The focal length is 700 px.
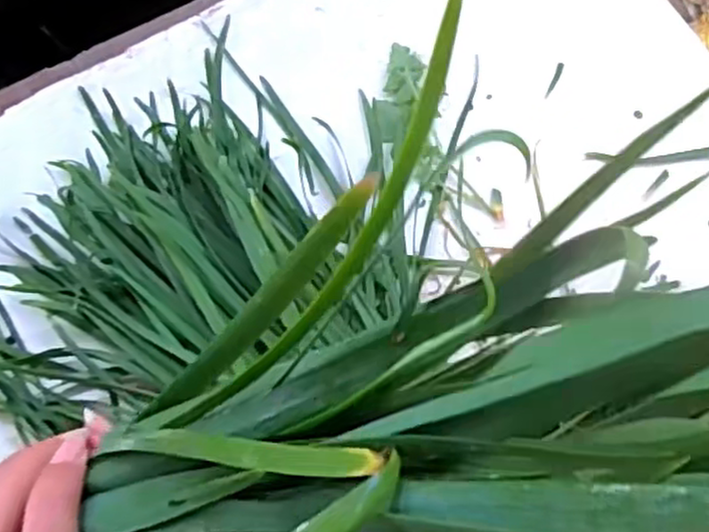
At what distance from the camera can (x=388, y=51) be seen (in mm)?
534

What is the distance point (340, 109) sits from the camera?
0.529m

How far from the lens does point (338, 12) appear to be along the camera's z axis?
54.8cm

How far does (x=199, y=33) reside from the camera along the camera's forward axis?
567 millimetres

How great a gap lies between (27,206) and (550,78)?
39.9 centimetres

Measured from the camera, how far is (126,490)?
0.673ft

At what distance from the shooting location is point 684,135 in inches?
18.65

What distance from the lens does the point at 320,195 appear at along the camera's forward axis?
51.3cm

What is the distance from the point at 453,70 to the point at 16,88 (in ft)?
1.140

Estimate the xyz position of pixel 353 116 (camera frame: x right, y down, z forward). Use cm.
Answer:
(0.0, -11.7, 52.6)

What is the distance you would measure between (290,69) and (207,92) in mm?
67

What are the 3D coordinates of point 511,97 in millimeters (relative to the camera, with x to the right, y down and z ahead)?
(120, -129, 508)

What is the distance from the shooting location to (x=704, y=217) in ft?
1.511

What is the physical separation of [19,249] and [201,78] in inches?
7.01

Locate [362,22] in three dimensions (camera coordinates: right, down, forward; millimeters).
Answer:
(7, -198, 542)

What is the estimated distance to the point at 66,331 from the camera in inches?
20.26

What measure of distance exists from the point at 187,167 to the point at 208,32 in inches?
4.74

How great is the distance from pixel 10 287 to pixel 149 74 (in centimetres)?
18.4
